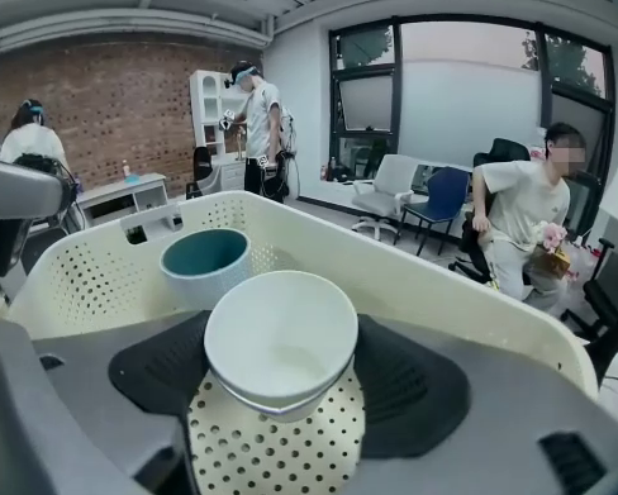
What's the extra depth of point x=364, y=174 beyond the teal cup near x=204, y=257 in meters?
approximately 2.36 metres
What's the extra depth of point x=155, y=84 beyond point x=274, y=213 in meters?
approximately 1.09 metres
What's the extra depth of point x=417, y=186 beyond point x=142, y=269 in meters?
approximately 1.95 metres
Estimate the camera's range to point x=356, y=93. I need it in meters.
approximately 2.04 metres
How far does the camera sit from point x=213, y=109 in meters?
approximately 1.81 metres
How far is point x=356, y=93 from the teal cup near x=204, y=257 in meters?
approximately 2.86 metres
